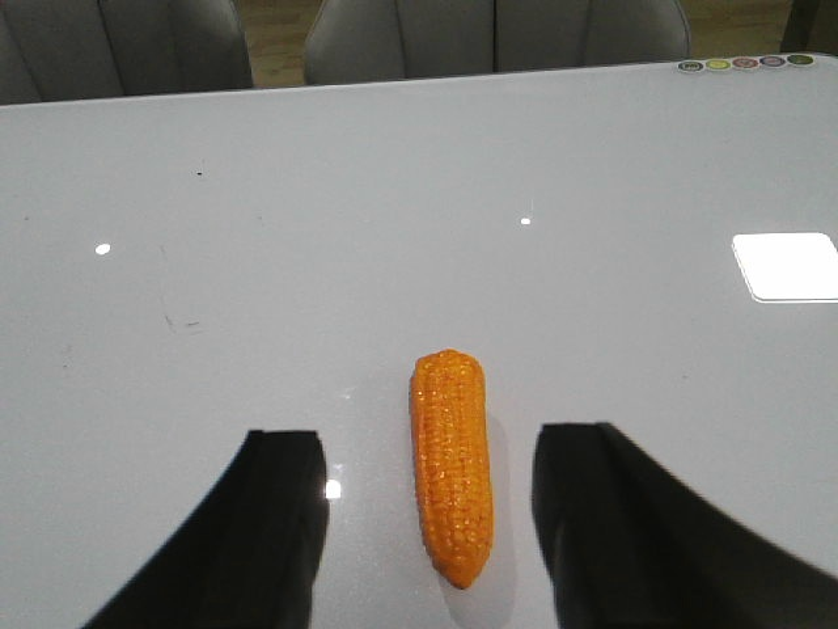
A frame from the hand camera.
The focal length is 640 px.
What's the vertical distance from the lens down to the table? About 13.2 inches
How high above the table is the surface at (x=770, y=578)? About 10.2 inches
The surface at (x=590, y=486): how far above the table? About 9.8 inches
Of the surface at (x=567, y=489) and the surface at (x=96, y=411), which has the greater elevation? The surface at (x=567, y=489)
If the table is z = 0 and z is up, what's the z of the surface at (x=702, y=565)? About 10.2 inches
